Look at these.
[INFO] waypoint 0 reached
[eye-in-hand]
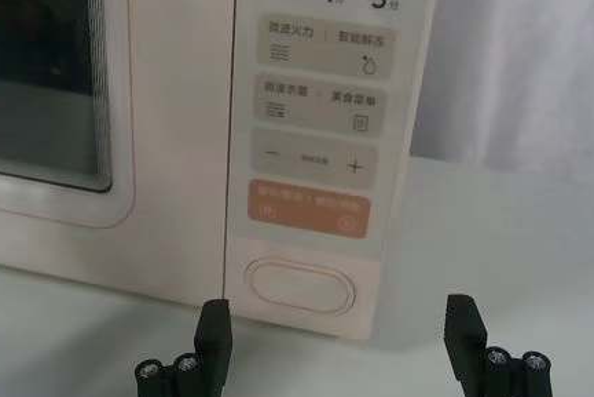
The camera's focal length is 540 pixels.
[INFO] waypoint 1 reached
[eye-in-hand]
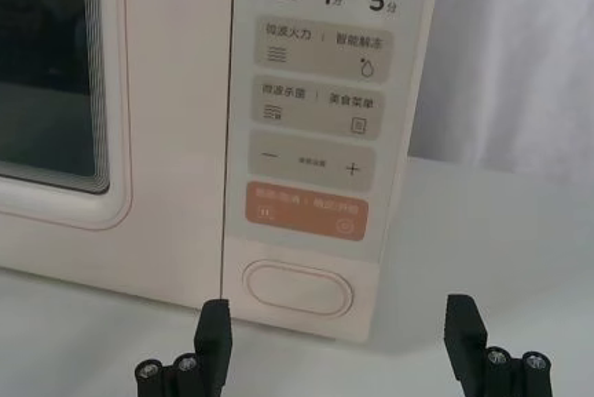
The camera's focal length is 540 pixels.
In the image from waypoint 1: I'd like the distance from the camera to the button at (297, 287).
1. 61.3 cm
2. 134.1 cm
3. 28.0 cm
3.
